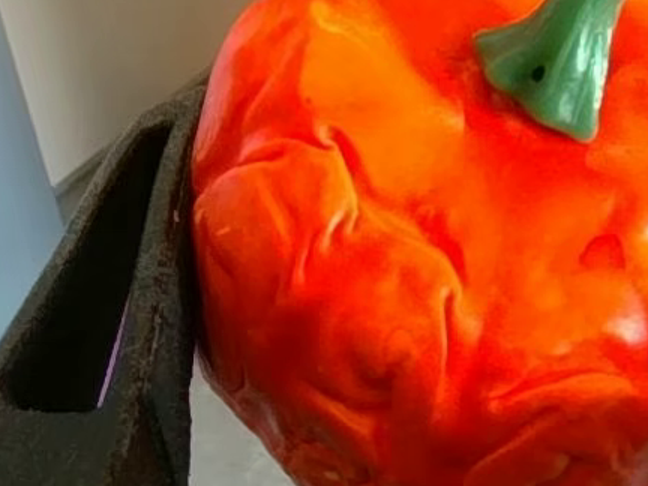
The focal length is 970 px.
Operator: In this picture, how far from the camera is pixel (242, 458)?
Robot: 43.7 inches
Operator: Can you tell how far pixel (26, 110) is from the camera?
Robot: 39.6 inches
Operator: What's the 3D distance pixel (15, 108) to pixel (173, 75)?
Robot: 12.6 inches
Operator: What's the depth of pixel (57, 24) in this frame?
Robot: 41.9 inches
